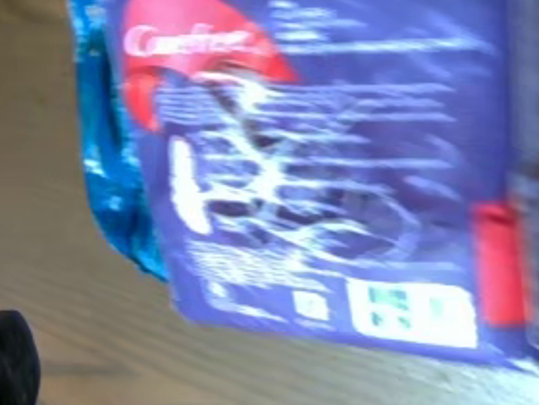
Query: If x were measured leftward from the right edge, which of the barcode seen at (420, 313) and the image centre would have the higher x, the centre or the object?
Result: the centre
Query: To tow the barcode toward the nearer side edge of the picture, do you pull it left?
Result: no
